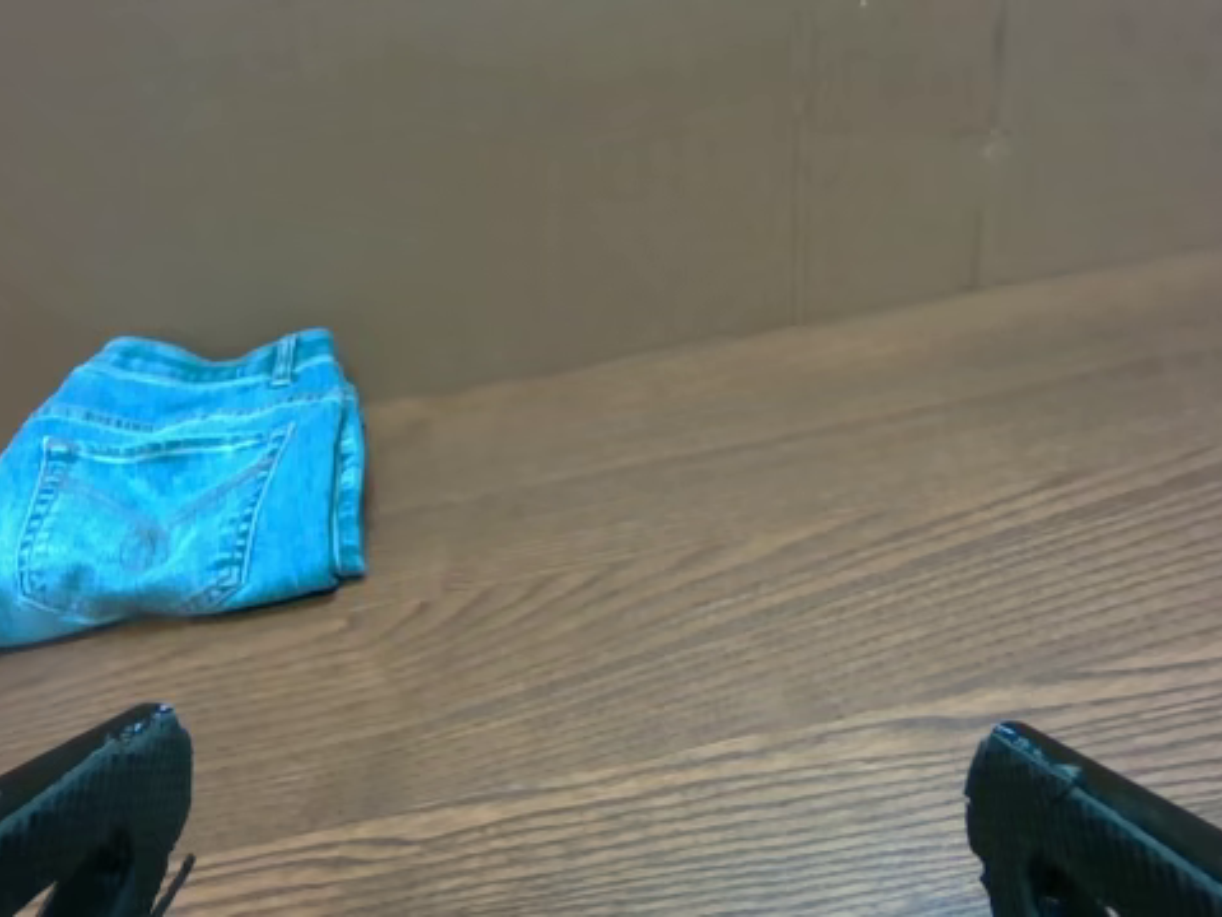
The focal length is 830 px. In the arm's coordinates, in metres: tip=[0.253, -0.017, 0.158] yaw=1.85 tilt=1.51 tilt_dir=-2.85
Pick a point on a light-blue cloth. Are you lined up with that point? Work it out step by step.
Light-blue cloth: at (166, 497)
Where the gripper would land, going straight down: below the image
Offset right in the image ≈ -0.251 m
Offset up in the image ≈ 0.318 m
Image right, in the arm's axes = (cos(yaw), sin(yaw)) = (cos(1.85), sin(1.85)) = (-0.276, 0.961)
Image up, in the arm's axes = (-sin(yaw), cos(yaw)) = (-0.961, -0.276)
Move = offset right × image right + offset up × image up = -0.251 × (-0.276, 0.961) + 0.318 × (-0.961, -0.276) = (-0.236, -0.329) m
New position = tip + move = (0.253, -0.017) + (-0.236, -0.329) = (0.017, -0.346) m
Distance to move = √((-0.236)² + (-0.329)²) = 0.405 m
Lined up (within 0.02 m)? 0.405 ≥ 0.02, so no
